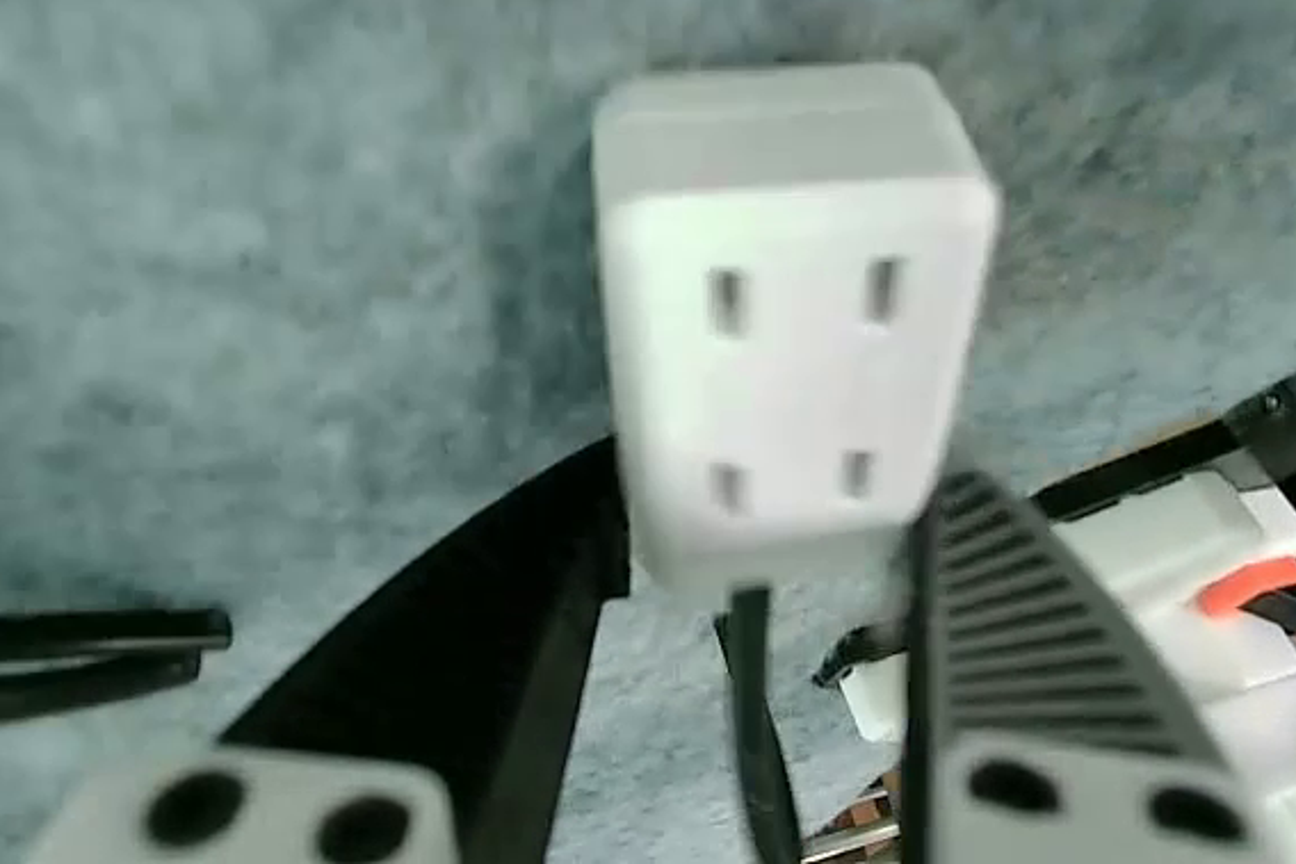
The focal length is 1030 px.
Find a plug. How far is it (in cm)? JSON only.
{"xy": [797, 219], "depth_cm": 7.4}
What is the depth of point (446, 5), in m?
0.072
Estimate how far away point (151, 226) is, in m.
0.079
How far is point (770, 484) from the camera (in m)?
0.098
